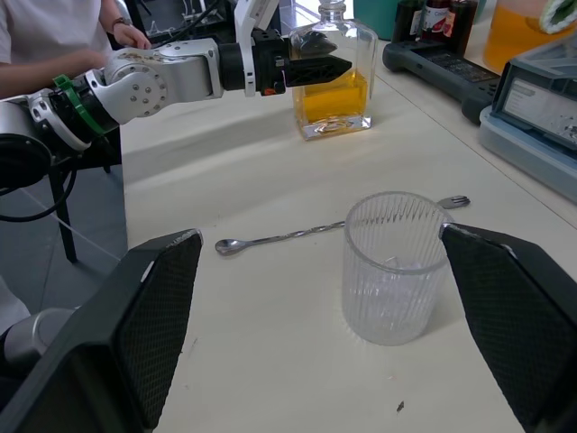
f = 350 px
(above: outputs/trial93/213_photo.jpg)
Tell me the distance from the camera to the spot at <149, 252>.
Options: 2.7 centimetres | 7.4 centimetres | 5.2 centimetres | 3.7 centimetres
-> 7.4 centimetres
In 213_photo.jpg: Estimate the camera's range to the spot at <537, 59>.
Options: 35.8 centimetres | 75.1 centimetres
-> 35.8 centimetres
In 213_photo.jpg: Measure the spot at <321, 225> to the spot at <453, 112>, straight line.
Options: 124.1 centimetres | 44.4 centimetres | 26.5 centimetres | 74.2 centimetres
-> 26.5 centimetres
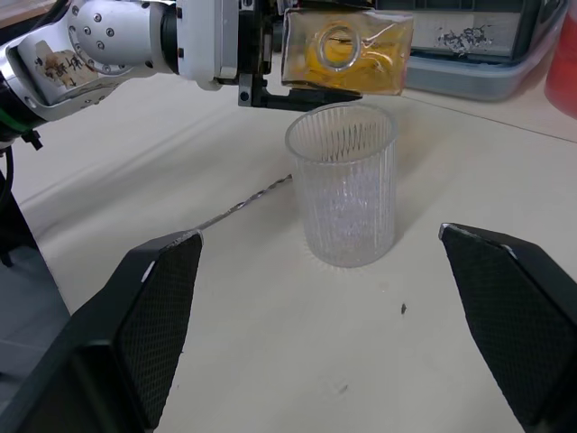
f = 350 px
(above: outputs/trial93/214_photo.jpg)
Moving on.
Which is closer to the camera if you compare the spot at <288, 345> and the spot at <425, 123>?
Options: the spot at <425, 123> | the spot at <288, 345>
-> the spot at <288, 345>
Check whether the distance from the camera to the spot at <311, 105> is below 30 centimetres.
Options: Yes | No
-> Yes
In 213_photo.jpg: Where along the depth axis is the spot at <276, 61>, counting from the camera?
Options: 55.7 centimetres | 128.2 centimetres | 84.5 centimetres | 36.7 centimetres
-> 36.7 centimetres
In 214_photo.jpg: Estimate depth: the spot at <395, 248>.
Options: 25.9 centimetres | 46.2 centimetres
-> 25.9 centimetres
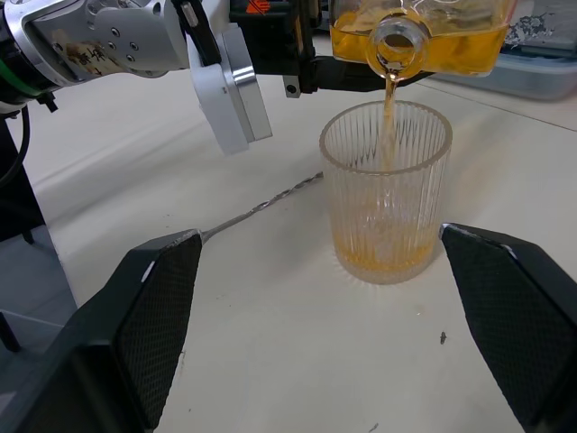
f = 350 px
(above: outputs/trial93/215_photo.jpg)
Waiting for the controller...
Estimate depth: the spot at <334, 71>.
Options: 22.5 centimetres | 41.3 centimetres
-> 22.5 centimetres
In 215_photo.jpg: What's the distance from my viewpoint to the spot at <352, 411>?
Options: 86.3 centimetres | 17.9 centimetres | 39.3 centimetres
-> 17.9 centimetres
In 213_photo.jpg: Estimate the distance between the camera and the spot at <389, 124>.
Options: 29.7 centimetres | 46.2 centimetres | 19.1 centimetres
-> 46.2 centimetres
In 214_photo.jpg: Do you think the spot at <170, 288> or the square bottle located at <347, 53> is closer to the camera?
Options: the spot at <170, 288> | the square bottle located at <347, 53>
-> the spot at <170, 288>
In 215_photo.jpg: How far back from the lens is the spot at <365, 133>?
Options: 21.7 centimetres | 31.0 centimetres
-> 21.7 centimetres
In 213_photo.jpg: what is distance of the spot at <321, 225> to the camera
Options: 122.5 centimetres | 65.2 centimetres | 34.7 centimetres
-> 34.7 centimetres
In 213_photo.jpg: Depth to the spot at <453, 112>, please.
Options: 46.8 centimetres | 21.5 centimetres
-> 46.8 centimetres
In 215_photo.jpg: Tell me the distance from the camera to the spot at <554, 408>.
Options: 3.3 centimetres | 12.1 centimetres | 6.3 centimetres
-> 6.3 centimetres
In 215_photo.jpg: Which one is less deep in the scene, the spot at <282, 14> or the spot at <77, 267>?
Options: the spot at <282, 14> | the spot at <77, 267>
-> the spot at <282, 14>
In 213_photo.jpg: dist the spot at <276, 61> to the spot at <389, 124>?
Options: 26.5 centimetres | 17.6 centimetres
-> 17.6 centimetres
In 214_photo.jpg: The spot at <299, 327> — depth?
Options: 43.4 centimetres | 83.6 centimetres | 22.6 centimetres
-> 22.6 centimetres
